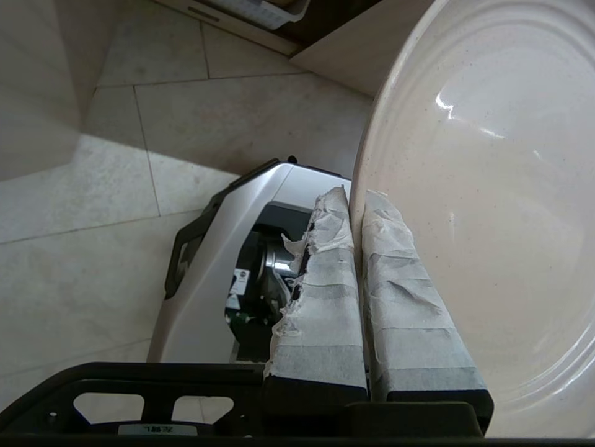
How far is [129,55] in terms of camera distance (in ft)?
3.209

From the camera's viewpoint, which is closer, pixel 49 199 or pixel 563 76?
pixel 563 76

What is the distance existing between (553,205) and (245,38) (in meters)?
1.020

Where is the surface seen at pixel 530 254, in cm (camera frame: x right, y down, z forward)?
(10.4, 1.4, 17.2)

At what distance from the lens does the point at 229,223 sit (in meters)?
0.877

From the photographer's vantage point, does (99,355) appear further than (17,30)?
Yes

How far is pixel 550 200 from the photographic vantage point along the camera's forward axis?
17.1 centimetres

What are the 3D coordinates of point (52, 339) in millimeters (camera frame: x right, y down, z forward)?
(-615, 292, 1031)

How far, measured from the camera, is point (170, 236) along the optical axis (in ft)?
3.513

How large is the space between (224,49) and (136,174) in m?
0.385

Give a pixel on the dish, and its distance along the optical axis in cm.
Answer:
(542, 205), 17.1 cm

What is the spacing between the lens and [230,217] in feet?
2.880

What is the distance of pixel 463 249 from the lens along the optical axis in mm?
165

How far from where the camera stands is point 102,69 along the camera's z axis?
3.081 feet

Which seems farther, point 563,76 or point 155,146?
point 155,146

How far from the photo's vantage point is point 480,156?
16.3 centimetres

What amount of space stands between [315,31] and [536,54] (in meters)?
0.869

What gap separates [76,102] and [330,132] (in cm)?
63.1
